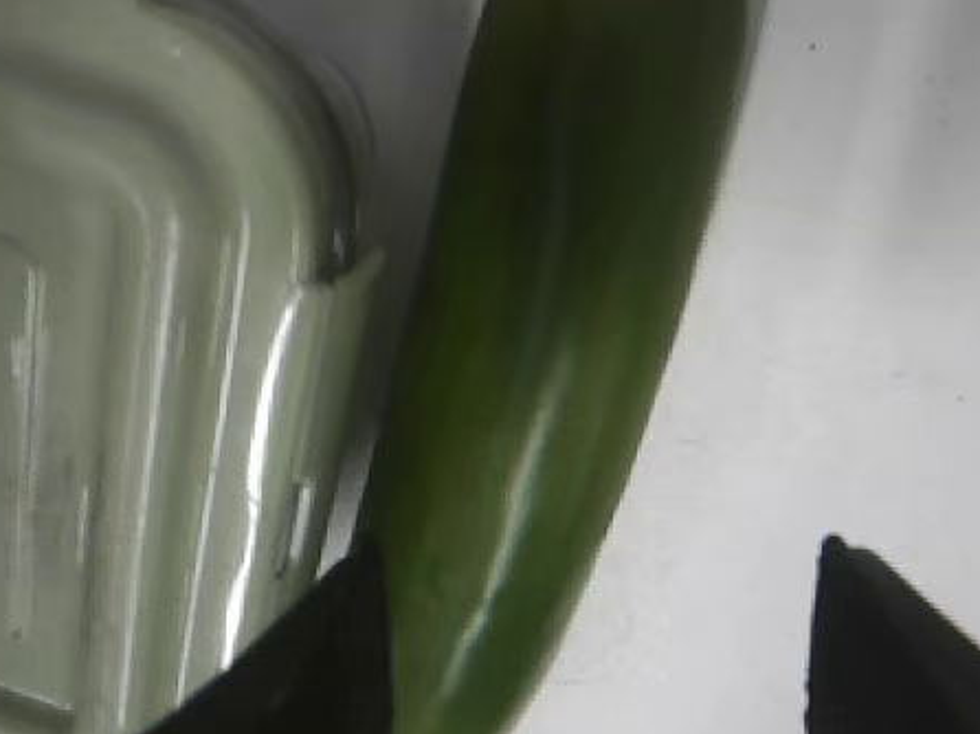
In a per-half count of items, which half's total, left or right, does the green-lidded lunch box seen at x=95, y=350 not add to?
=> right
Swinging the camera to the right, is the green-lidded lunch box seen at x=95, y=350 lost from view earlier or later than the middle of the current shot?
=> earlier
